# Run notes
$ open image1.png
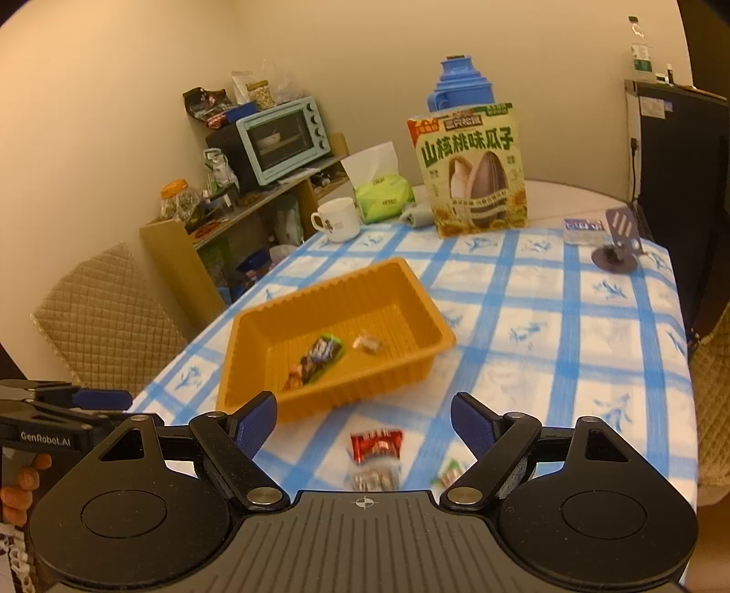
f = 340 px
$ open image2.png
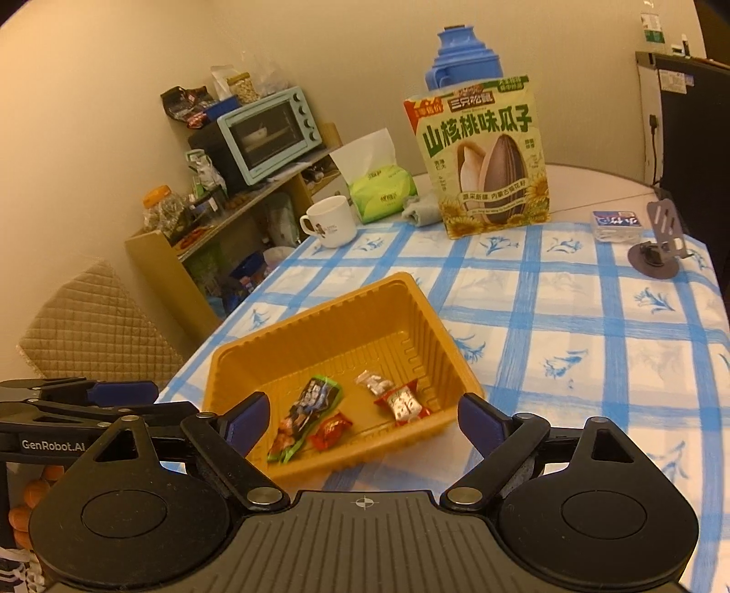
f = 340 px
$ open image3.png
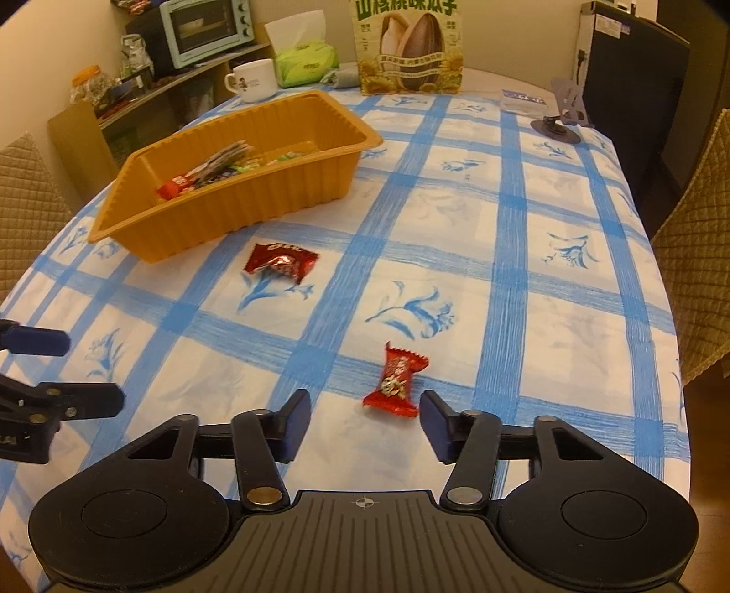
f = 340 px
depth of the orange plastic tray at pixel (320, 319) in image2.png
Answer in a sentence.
The image puts the orange plastic tray at pixel (320, 319) in image2.png at a depth of 41 cm.
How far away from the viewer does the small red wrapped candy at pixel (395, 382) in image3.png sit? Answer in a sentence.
The estimated depth of the small red wrapped candy at pixel (395, 382) in image3.png from the camera is 18 cm.
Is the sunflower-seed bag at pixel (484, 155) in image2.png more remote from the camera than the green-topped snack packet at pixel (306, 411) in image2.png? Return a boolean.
true
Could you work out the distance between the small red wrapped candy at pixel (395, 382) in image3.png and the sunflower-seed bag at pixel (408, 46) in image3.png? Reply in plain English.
Straight-line distance, the small red wrapped candy at pixel (395, 382) in image3.png to the sunflower-seed bag at pixel (408, 46) in image3.png: 57 cm.
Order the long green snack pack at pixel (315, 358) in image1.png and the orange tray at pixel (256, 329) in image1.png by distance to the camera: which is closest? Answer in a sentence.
When the long green snack pack at pixel (315, 358) in image1.png and the orange tray at pixel (256, 329) in image1.png are compared by distance to the camera, the closer is the long green snack pack.
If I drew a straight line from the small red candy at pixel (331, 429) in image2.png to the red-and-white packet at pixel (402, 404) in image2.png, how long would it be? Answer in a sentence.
distance from the small red candy at pixel (331, 429) in image2.png to the red-and-white packet at pixel (402, 404) in image2.png is roughly 8 cm
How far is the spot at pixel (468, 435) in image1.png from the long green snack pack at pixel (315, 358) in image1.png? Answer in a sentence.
Going straight from the spot at pixel (468, 435) in image1.png to the long green snack pack at pixel (315, 358) in image1.png covers 34 cm.
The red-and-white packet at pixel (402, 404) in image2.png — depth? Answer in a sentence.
The range from the camera to the red-and-white packet at pixel (402, 404) in image2.png is 31 cm.
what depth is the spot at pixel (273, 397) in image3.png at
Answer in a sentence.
Seen from the camera, the spot at pixel (273, 397) in image3.png lies at a depth of 20 cm.
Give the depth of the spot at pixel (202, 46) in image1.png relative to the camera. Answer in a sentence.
From where the picture was taken, the spot at pixel (202, 46) in image1.png is about 109 cm away.
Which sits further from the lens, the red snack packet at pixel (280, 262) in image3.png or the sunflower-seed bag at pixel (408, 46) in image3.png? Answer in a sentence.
Of the sunflower-seed bag at pixel (408, 46) in image3.png and the red snack packet at pixel (280, 262) in image3.png, the one with the larger depth is the sunflower-seed bag.
